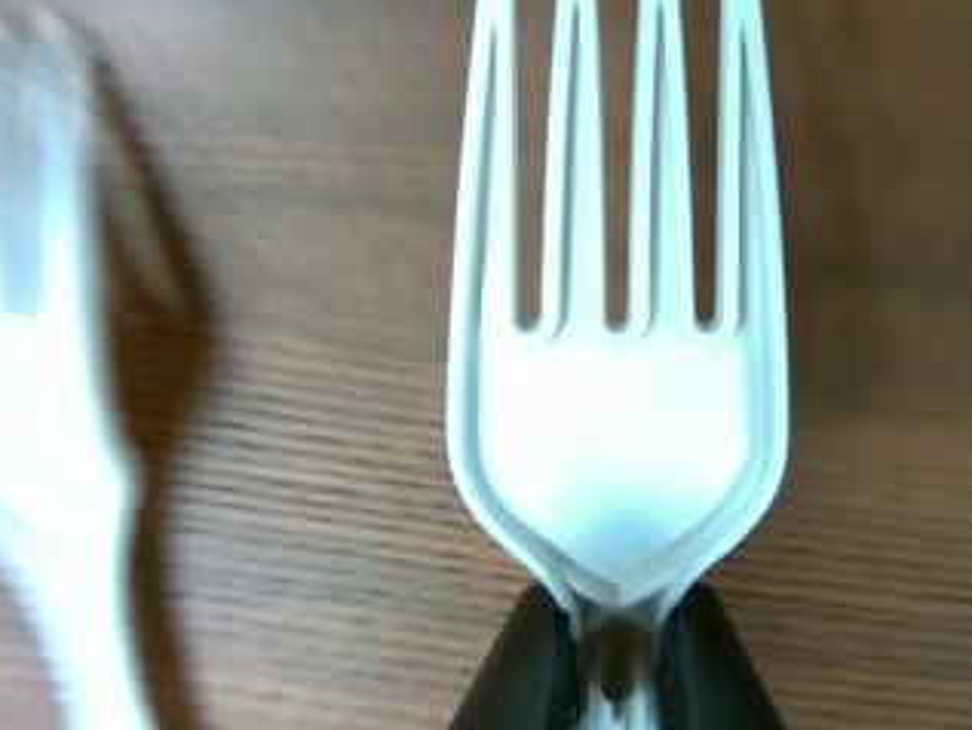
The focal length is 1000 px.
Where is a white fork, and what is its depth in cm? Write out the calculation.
Position in the image: (553, 403)
Opposite edges: (452, 335), (786, 335)
Span in pixels = 786 − 452 = 334 px
Real span ≈ 3.9 cm
Depth = focal length × real span / span in pixels = 1000 × 3.9 / 334 = 11.7 cm
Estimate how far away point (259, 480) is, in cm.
12.5
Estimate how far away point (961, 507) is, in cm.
12.6
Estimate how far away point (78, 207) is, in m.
0.114
